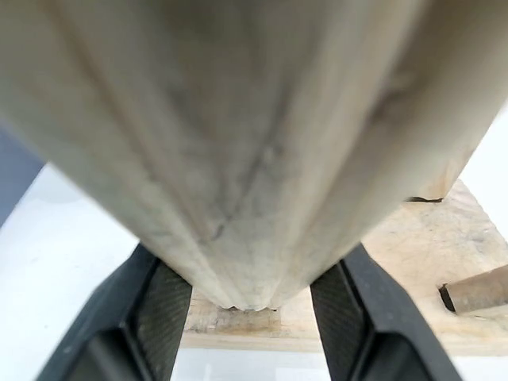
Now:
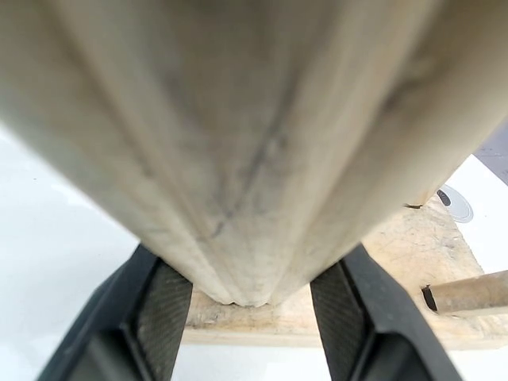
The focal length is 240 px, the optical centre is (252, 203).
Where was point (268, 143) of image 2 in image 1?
moved
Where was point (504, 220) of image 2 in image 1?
out of view
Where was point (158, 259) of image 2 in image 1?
on the gripper
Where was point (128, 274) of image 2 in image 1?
on the gripper
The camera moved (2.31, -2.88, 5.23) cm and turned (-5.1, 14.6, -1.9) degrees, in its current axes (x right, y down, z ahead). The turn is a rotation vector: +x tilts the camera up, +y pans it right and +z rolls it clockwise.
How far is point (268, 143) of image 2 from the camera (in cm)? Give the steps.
Same point in image 1: it moved, so can't triangulate
Estimated depth ≈ 4.1 cm
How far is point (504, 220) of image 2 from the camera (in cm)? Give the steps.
Same point in image 1: out of view, so can't triangulate
Estimated depth ≈ 24.3 cm
